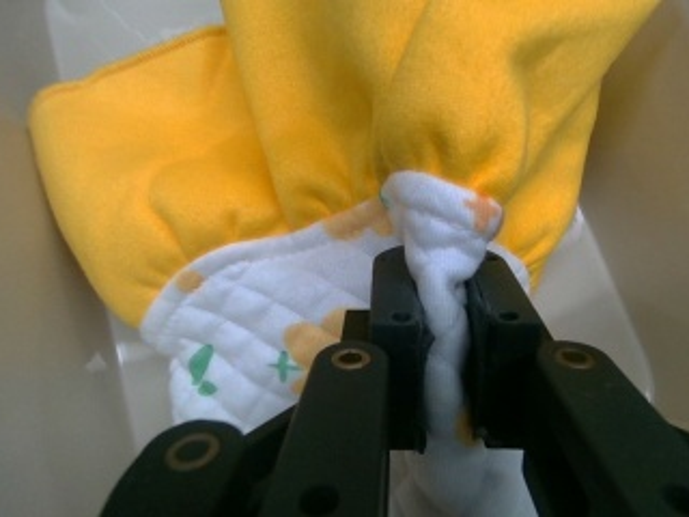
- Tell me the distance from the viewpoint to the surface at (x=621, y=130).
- 0.134 m.
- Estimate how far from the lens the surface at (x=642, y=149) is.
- 0.128 m.
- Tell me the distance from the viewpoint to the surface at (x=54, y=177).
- 0.134 m.
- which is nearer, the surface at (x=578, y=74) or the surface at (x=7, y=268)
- The surface at (x=578, y=74).
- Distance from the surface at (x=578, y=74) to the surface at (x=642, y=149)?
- 0.075 m.
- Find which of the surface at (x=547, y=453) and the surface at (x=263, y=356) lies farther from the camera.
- The surface at (x=263, y=356).
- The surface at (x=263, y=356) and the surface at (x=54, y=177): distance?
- 0.081 m.
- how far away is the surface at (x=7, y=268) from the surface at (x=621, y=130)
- 0.178 m.
